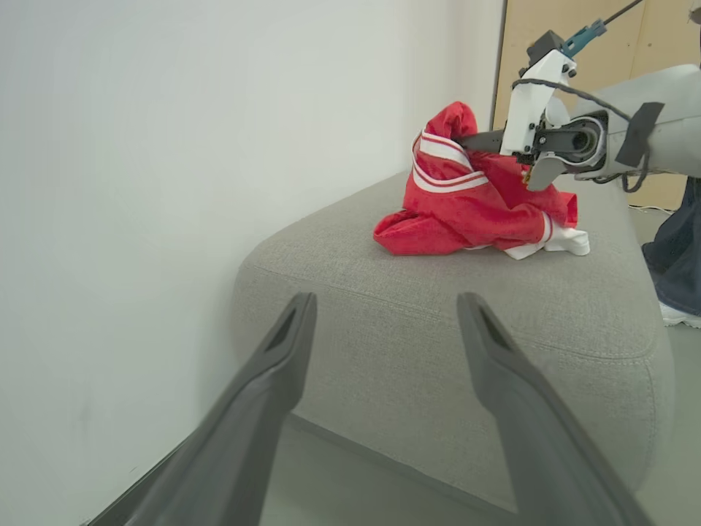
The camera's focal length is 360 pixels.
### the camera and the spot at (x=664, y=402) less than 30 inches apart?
yes

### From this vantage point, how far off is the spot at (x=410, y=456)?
16.0 inches

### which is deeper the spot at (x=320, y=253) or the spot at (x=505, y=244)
the spot at (x=320, y=253)

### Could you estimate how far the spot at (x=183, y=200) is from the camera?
18.7 inches

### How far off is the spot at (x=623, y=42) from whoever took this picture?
54.5 inches

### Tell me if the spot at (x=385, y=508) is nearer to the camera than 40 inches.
yes

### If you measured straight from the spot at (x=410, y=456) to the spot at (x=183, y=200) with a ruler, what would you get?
16.3 inches

